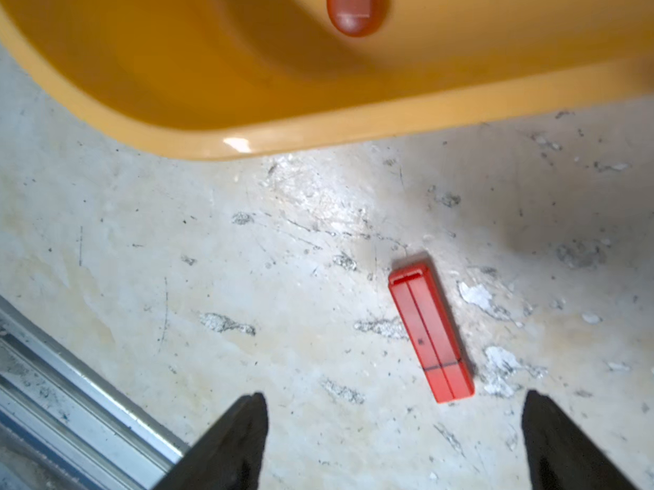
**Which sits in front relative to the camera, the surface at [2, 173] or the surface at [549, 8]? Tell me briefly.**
Closer: the surface at [549, 8]

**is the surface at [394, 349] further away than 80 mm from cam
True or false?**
True

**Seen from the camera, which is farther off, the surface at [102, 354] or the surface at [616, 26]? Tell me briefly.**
The surface at [102, 354] is further away.

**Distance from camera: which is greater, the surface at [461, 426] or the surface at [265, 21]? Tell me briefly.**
Farther: the surface at [461, 426]

